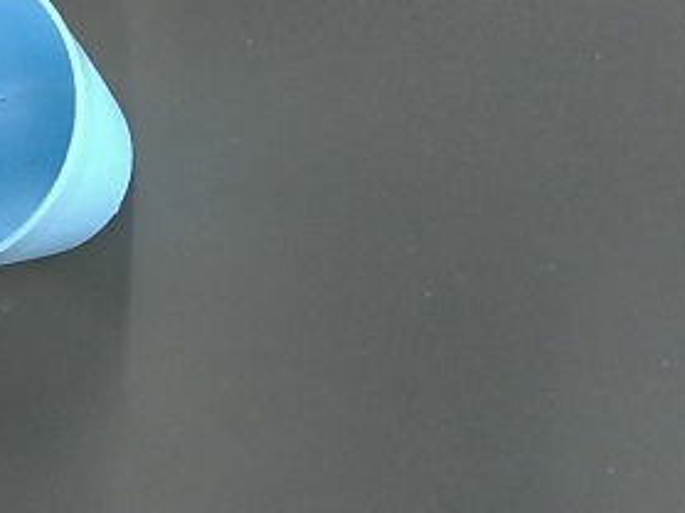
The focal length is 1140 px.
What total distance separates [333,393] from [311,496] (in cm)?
2.9

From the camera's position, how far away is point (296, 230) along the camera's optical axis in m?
0.33

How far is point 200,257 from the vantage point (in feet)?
1.09

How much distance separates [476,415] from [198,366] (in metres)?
0.08

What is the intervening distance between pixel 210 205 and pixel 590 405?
0.392 ft

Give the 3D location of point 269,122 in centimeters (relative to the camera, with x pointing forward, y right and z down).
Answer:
(33.2, -2.1, -3.9)

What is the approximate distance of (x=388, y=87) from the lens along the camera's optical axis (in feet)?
1.08

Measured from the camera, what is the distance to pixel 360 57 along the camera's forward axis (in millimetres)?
331

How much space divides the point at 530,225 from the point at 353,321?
0.06 metres

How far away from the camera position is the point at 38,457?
0.33 m

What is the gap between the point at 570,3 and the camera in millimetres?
327

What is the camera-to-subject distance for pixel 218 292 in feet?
1.08

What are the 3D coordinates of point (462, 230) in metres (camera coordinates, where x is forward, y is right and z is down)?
(0.325, 0.033, -0.007)

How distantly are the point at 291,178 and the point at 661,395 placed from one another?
0.12 metres

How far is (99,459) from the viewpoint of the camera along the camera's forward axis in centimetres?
32.9

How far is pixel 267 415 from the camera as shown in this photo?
326 millimetres

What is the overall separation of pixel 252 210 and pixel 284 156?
1.8 cm

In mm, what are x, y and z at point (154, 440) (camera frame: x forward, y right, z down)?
(328, -55, 53)
